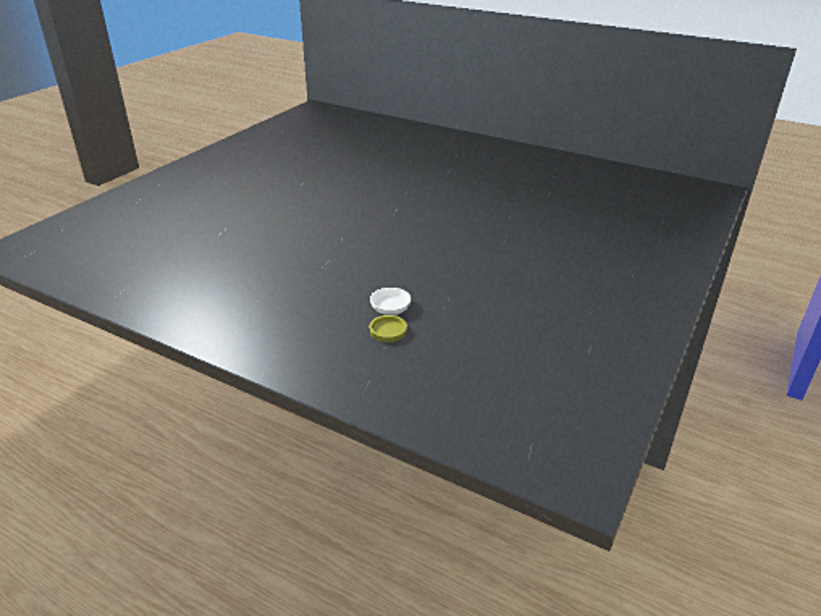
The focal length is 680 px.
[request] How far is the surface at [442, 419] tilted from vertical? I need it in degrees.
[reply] 90
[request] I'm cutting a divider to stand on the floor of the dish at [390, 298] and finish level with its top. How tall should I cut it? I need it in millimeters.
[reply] 13
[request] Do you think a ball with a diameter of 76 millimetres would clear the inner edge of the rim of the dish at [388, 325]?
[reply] No
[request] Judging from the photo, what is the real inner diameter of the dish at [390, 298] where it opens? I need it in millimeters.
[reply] 64
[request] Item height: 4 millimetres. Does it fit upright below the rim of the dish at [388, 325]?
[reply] Yes
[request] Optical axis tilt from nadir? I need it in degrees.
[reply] 55
